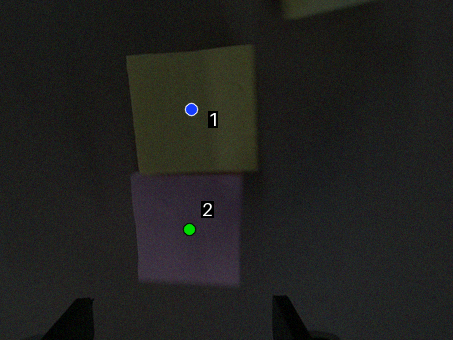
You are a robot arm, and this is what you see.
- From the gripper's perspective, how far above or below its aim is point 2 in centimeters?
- 3.7 cm up
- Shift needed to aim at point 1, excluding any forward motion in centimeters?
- 0.5 cm right, then 10.1 cm up
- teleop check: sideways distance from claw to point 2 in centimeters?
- 0.3 cm right
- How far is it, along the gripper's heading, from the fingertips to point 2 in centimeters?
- 1.1 cm
